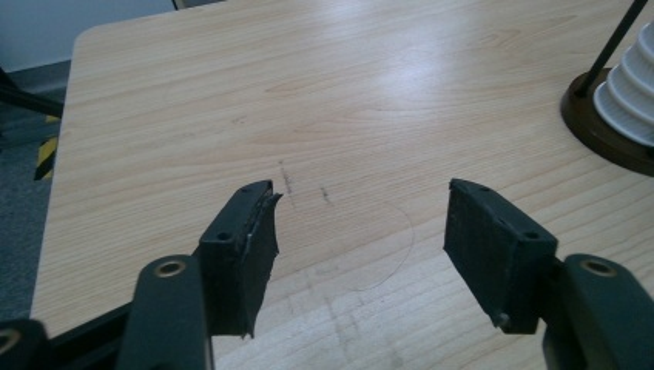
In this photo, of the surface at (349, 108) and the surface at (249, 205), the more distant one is the surface at (349, 108).
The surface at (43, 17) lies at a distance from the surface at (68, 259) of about 1435 mm.
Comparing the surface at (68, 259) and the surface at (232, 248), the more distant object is the surface at (68, 259).
